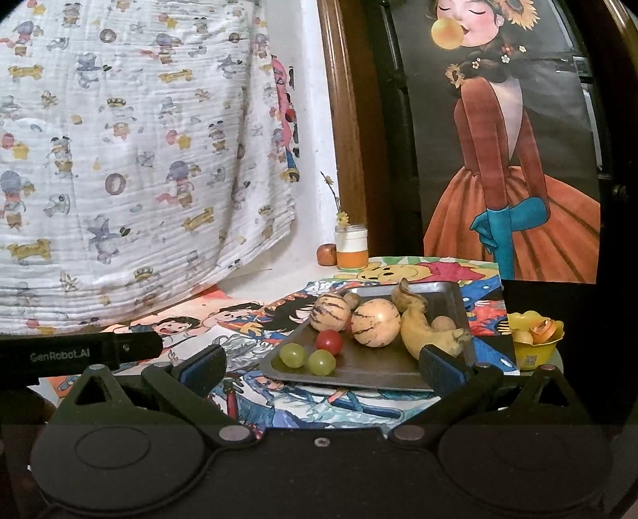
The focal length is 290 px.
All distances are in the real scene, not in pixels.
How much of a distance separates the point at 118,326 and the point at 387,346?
0.402 m

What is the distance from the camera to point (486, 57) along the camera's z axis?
0.641m

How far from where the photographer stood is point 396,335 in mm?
304

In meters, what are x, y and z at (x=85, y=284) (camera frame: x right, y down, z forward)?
(-0.347, 0.013, 0.339)

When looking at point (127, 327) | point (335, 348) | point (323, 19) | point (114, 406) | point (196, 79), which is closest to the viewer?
point (114, 406)

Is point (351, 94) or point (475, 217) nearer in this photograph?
point (351, 94)

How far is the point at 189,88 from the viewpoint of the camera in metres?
0.447

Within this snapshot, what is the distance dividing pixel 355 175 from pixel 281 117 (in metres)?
0.253

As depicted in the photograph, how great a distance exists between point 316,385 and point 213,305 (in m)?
0.331

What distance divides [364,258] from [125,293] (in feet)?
1.755

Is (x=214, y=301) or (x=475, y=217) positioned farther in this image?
(x=475, y=217)

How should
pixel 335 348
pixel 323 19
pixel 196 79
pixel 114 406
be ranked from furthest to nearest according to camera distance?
pixel 323 19 → pixel 196 79 → pixel 335 348 → pixel 114 406

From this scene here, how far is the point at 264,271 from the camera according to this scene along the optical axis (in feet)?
2.269

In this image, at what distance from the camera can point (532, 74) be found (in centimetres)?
57.6

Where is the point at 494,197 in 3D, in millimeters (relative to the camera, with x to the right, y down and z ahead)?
(511, -230, 765)

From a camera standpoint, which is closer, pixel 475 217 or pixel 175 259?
pixel 175 259

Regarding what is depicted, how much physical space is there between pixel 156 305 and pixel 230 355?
0.224 meters

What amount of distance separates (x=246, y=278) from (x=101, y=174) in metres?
0.382

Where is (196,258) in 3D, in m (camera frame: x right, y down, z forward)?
(-0.227, -0.030, 0.508)

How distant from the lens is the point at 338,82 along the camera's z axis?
2.380ft

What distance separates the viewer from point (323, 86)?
2.490ft

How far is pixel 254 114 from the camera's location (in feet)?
1.994

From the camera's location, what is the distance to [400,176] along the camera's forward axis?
924mm
